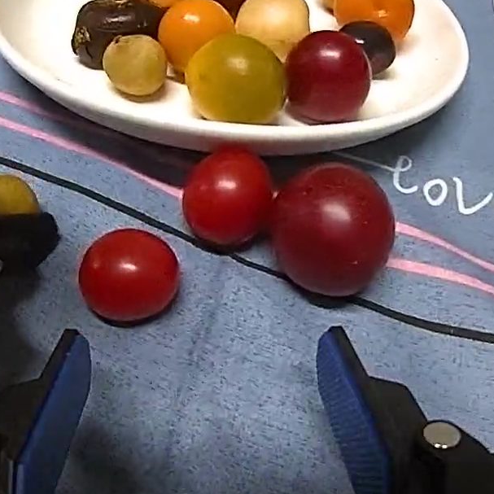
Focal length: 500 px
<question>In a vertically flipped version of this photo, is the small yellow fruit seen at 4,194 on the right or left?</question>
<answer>Left.</answer>
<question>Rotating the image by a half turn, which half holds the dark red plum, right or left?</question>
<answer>Left.</answer>
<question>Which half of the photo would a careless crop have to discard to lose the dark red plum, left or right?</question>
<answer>Right.</answer>
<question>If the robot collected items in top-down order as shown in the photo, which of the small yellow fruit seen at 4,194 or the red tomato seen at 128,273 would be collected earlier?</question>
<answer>The small yellow fruit.</answer>
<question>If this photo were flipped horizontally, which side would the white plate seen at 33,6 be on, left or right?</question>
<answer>Right.</answer>
